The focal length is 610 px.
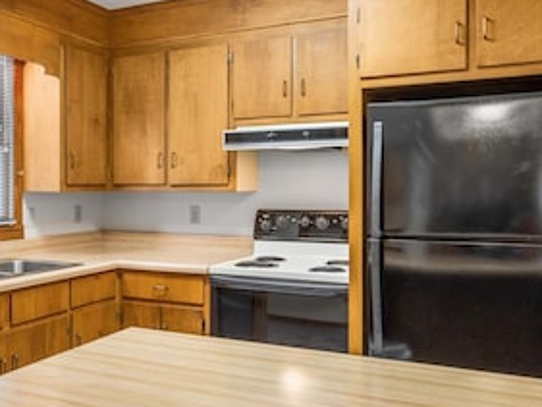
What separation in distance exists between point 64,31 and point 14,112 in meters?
0.56

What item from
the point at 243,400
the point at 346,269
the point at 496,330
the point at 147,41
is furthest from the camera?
the point at 147,41

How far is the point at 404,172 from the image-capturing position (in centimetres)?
258

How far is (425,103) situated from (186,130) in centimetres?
161

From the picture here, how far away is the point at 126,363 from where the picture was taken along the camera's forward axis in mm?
1361

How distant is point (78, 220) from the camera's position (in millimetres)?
4004

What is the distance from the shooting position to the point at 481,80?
2539 millimetres

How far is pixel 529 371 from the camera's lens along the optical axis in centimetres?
241

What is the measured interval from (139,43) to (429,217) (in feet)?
7.28

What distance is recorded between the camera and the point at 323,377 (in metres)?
1.30

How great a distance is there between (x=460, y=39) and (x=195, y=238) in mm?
2075

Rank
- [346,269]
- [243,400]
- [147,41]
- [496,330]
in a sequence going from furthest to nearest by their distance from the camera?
[147,41] → [346,269] → [496,330] → [243,400]

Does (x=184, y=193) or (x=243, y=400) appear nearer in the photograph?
(x=243, y=400)

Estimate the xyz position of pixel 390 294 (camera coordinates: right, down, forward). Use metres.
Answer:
(0.50, 0.38, 2.62)

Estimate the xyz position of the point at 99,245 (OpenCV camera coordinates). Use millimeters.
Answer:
(-1159, 282, 4051)

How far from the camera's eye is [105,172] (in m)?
3.87

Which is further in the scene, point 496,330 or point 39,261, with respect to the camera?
point 39,261

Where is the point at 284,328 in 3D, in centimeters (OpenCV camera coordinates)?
(6, 60, 296)

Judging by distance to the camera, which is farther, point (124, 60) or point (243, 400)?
point (124, 60)

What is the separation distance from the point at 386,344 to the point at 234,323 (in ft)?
2.62

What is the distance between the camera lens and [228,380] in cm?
126

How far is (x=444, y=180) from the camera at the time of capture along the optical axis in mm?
2509

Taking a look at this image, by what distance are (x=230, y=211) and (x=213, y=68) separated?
89 cm
